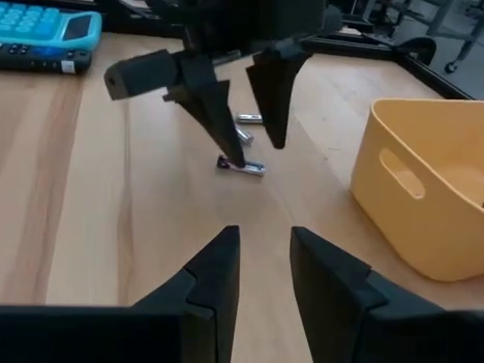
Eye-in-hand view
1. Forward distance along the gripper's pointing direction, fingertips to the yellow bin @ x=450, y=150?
About 23.5 centimeters along the axis.
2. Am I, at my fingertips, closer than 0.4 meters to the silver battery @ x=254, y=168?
Yes.
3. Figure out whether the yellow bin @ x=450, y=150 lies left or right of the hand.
right
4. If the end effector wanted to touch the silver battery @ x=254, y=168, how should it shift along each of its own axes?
Move 0.8 centimeters to the right, 4.2 centimeters down and 19.1 centimeters forward.
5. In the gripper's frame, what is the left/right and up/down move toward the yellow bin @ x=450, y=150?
The alignment correction needed for the yellow bin @ x=450, y=150 in the gripper frame is 21.1 centimeters to the right and 3.8 centimeters down.
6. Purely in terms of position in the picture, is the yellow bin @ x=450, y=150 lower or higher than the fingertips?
In the picture, the yellow bin @ x=450, y=150 appears higher than the fingertips.
